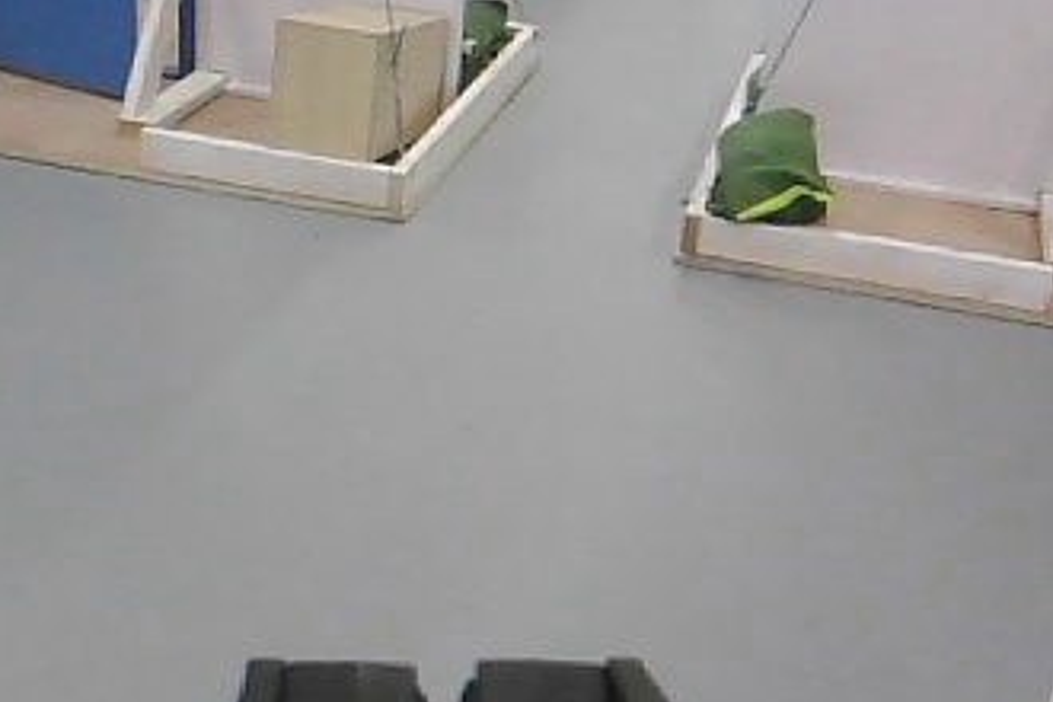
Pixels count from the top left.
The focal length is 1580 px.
Prompt: Could you tell me whether the wooden box near (358,78) would fit into a gap 0.12 m wide?
Response: Nope

